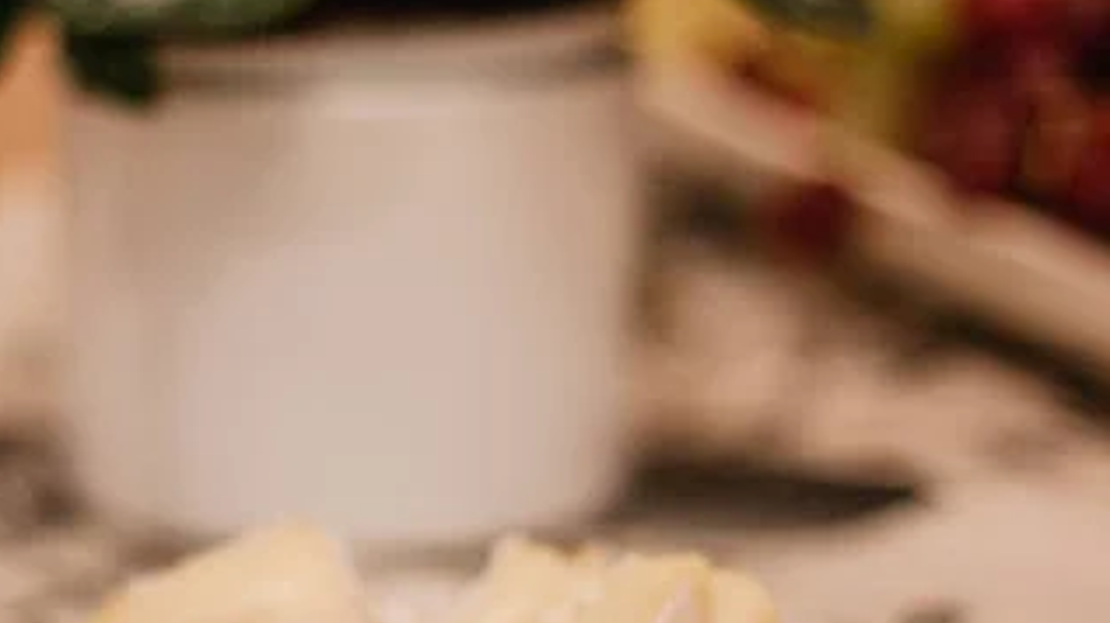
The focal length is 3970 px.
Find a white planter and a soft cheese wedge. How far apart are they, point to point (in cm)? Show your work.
White planter: pixel (362, 281), depth ≈ 80.7 cm
Soft cheese wedge: pixel (236, 600), depth ≈ 68.5 cm
Gap in the image plane ≈ 7.1 cm
Depth gap = 80.7 - 68.5 = 12.2 cm
Straight-line distance = sqrt(gap in the image plane^2 + depth gap^2) = sqrt(7.1^2 + 12.2^2) = 14.1 cm
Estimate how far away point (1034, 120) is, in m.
0.93
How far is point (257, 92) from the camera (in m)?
0.80
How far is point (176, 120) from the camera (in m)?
0.80
